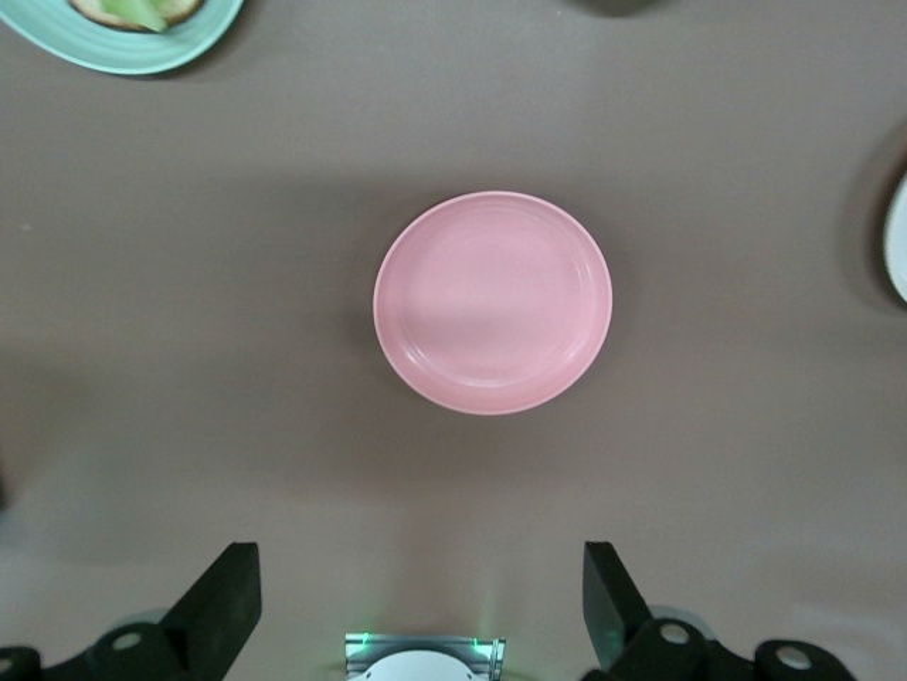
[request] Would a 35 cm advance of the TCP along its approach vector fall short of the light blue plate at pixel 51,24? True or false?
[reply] False
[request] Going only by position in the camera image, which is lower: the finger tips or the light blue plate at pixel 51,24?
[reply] The finger tips
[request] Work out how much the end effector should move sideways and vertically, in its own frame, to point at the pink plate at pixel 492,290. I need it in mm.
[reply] Right: 39 mm, then up: 83 mm
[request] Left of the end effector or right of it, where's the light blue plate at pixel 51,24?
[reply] Left
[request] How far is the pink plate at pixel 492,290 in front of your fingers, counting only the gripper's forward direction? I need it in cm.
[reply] 31.6 cm
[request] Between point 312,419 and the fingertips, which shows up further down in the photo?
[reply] The fingertips
